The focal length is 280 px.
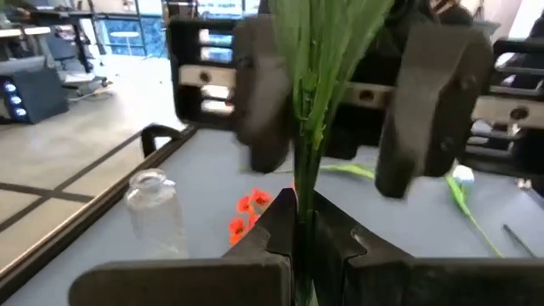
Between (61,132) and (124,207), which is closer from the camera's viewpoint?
(124,207)

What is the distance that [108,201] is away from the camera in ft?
1.488

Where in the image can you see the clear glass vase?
(156,211)

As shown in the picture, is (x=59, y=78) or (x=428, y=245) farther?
(x=59, y=78)

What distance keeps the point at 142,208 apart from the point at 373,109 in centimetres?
25.4

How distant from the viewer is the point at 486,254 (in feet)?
1.295

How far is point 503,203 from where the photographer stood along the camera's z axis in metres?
0.506

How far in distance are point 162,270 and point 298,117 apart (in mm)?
63

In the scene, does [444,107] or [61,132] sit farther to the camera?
[61,132]

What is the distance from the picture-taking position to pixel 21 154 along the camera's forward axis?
7.299 ft

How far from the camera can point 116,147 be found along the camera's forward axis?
2.404 metres

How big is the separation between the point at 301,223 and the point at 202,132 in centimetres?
68.5

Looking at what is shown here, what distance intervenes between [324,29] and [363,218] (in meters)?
0.425

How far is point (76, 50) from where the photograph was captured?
383.1cm

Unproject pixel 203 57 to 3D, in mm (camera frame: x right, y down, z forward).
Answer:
(-36, -50, 139)

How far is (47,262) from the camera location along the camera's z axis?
35.4cm

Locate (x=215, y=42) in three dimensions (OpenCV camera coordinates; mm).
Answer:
(-29, -55, 135)

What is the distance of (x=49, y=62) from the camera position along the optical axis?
2836mm
